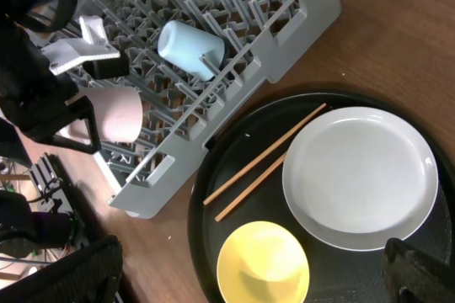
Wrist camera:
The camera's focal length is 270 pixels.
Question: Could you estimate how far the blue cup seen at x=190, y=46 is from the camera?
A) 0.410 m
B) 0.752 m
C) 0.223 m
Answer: A

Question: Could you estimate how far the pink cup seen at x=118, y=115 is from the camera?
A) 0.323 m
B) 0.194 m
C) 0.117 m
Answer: A

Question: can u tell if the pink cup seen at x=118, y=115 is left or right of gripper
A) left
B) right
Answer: A

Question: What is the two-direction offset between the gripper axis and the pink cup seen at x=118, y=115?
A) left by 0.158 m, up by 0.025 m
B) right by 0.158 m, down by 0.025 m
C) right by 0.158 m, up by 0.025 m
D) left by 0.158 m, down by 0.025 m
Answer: D

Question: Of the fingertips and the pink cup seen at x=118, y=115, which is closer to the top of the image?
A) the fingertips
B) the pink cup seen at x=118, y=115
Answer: B

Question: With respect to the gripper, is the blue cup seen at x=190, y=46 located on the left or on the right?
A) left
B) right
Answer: A

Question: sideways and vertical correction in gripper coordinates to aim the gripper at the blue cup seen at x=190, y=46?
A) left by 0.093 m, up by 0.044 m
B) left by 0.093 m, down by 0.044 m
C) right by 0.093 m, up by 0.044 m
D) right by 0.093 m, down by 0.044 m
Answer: A

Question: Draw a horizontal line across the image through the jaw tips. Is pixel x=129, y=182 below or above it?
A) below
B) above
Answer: B

